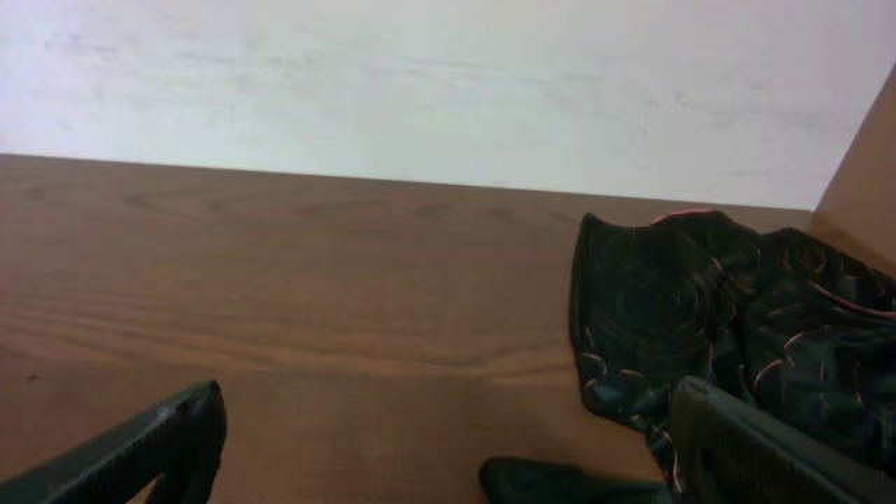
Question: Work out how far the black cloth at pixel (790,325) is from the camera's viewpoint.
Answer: Approximately 35.3 cm

